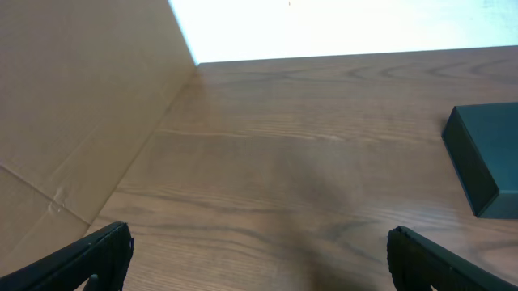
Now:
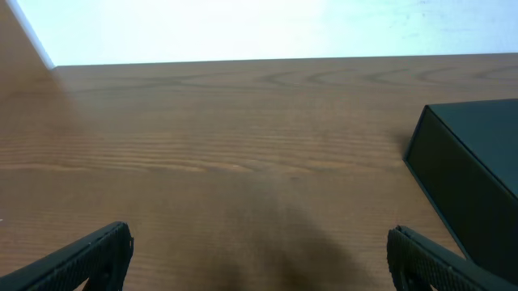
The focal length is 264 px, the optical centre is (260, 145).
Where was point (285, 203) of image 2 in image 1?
[364, 159]
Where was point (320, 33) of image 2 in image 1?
[393, 34]
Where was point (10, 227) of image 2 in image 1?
[222, 165]
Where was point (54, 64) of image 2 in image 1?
[198, 61]
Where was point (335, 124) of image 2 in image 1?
[398, 110]
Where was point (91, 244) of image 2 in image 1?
on the gripper
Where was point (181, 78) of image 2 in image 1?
[287, 72]
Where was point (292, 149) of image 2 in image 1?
[368, 127]
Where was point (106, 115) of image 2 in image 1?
[245, 102]
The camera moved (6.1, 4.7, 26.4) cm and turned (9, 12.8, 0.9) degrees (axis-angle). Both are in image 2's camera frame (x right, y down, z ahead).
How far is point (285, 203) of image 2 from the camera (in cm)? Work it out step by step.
In image 1: (364, 159)
Lens distortion: small
Corrected for the turn = (364, 159) rotated by (-9, -12.8, -0.9) degrees = (302, 198)
Shift in x = 302 − 285 = 17 px
Pixels from centre = 302 − 260 = 42 px
Depth = (focal length × move right − pixels from centre × move ahead) ÷ shift = (264 × 6.1 − 42 × 26.4) ÷ 17 = (1610.4 − 1108.8) ÷ 17 = 501.6 ÷ 17 = 29.5 cm
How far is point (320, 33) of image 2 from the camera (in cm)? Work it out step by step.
In image 1: (393, 34)
Lens distortion: small
Corrected for the turn = (393, 34) rotated by (-9, -12.8, -0.9) degrees = (320, 85)
Shift in y = 85 − 33 = 52 px
Pixels from centre = 85 − 145 = -60 px
Depth = (focal length × move down − pixels from centre × move ahead) ÷ shift = (264 × 4.7 − (-60) × 26.4) ÷ 52 = (1240.8 − (-1584)) ÷ 52 = 2824.8 ÷ 52 = 54.3 cm
